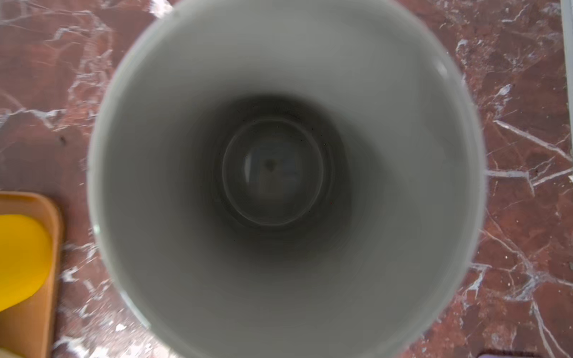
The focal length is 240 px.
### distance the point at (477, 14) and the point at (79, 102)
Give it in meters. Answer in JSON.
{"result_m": 0.436}

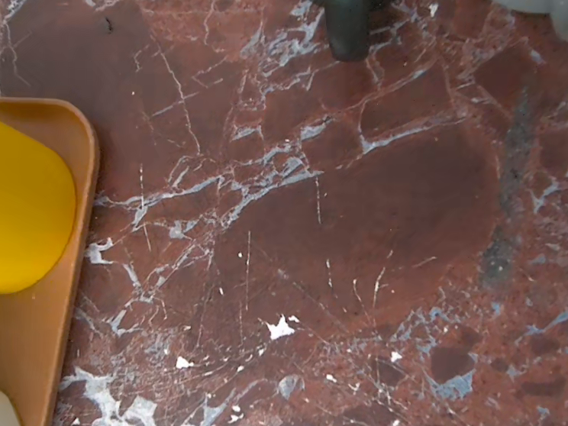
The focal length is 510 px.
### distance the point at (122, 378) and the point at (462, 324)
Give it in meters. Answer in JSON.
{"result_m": 0.160}

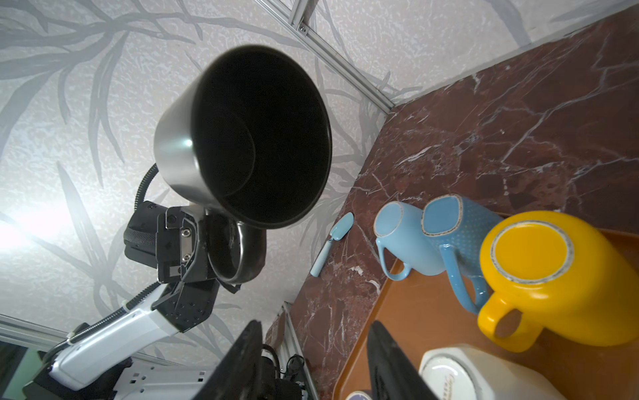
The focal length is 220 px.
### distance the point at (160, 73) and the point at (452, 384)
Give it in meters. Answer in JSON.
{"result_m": 0.805}

